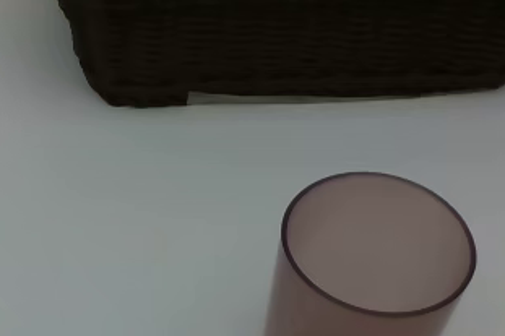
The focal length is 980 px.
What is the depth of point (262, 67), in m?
0.513
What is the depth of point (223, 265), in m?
0.466
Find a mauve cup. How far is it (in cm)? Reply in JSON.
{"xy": [379, 257], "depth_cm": 38.9}
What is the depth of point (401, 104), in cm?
54.1
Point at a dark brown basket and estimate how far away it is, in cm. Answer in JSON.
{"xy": [411, 18], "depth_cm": 48.9}
